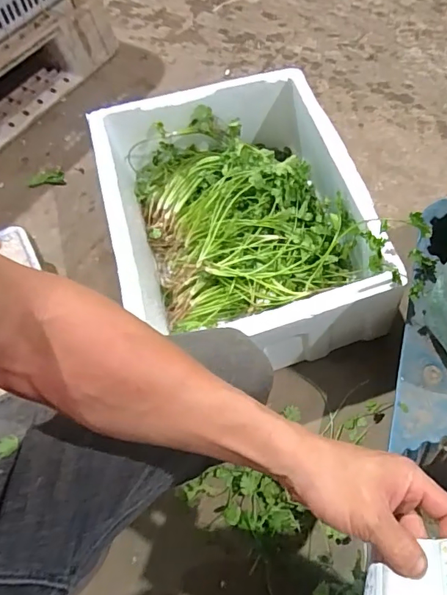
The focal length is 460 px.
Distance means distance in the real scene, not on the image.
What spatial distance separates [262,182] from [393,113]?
19.89 inches

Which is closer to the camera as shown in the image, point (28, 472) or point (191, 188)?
point (28, 472)

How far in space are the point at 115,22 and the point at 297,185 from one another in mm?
927

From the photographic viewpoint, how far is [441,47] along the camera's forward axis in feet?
3.723

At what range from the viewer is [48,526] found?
431mm

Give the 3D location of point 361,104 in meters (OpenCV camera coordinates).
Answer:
(0.360, -0.489, 1.079)

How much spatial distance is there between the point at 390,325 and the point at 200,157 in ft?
1.699

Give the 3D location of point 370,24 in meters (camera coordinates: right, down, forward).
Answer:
(0.437, -0.793, 1.228)

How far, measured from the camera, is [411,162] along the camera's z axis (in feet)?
3.217

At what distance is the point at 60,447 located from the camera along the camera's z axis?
472 mm

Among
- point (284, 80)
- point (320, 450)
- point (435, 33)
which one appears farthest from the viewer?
point (435, 33)

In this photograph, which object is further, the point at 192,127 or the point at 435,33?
the point at 435,33

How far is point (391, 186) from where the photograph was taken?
0.960 m

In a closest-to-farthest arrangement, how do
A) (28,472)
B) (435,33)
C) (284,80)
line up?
(28,472) → (284,80) → (435,33)

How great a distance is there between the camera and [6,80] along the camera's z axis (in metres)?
1.166

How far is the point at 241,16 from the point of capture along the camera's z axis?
133.3cm

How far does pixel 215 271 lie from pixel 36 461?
1.381 ft

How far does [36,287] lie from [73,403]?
9.1cm

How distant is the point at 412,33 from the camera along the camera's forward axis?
1174mm

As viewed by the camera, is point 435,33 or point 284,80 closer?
point 284,80

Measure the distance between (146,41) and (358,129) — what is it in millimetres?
664

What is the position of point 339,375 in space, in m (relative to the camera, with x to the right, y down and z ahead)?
(0.222, 0.139, 0.798)

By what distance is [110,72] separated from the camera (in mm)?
1278
